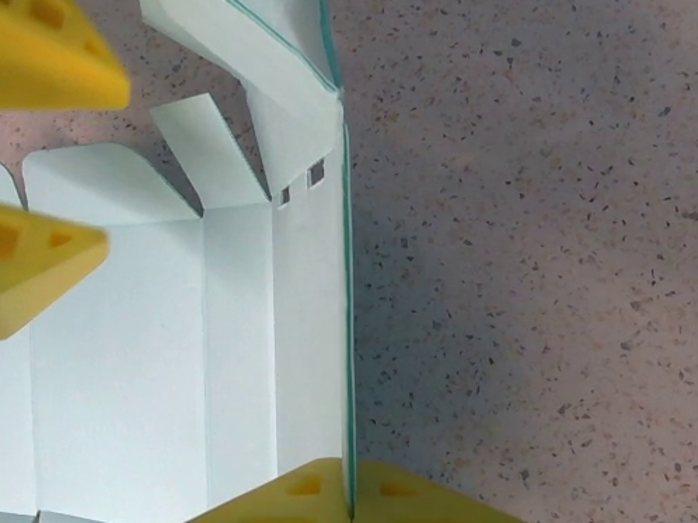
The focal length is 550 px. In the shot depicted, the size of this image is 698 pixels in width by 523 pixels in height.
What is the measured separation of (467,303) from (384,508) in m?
0.176

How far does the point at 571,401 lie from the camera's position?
22.7 cm

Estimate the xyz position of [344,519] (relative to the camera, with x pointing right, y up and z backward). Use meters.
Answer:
(-0.001, -0.034, -0.071)

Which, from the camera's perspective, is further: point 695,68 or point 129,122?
point 129,122

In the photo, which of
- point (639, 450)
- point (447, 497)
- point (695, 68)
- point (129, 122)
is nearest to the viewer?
point (447, 497)

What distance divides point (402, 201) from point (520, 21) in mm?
100

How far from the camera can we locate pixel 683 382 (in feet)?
0.720

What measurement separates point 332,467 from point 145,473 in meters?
0.186

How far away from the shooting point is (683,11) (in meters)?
0.244

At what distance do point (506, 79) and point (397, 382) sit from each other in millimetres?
147

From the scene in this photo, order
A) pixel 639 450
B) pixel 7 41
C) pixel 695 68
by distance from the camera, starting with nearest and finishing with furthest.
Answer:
pixel 7 41, pixel 639 450, pixel 695 68

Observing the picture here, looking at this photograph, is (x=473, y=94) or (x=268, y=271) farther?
(x=473, y=94)

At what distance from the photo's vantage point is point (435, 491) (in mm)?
77

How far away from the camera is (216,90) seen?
28.5 centimetres

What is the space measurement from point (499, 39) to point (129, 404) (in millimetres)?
237

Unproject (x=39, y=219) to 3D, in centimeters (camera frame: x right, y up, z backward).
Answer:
(-7.8, 1.1, -13.8)

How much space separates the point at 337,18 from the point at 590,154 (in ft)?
0.455

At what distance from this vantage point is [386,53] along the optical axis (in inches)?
10.59

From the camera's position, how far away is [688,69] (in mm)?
239

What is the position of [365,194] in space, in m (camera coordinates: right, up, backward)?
(0.008, 0.031, -0.260)

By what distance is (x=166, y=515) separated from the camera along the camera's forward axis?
23.5cm

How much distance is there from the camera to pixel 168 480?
0.769 ft
